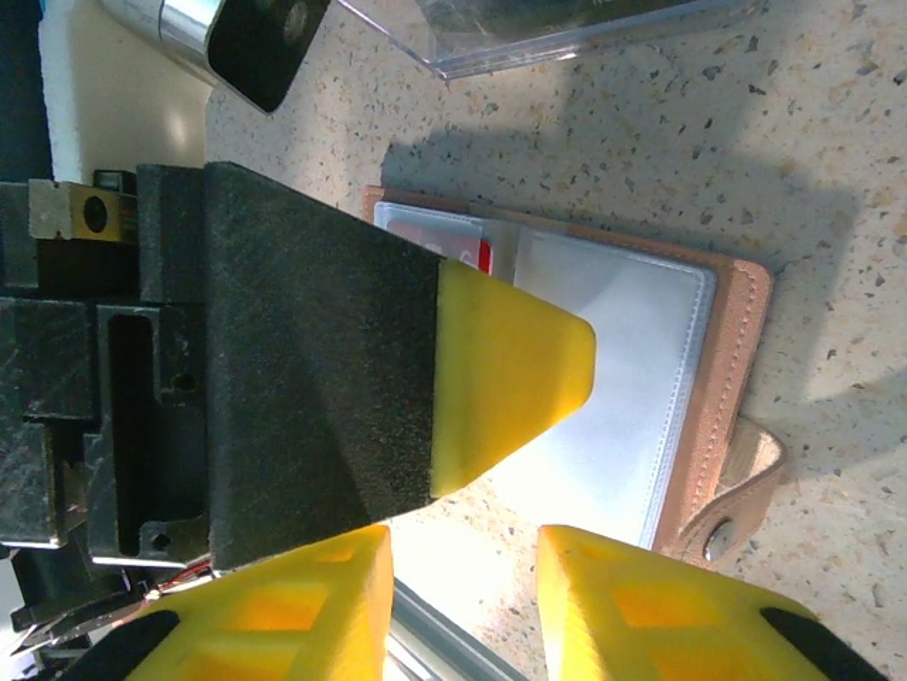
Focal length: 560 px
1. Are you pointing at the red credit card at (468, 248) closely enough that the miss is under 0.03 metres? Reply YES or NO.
YES
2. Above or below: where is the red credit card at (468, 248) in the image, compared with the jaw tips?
above
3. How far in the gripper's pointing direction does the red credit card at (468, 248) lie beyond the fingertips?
~11.5 centimetres
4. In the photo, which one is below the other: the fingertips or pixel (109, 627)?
pixel (109, 627)
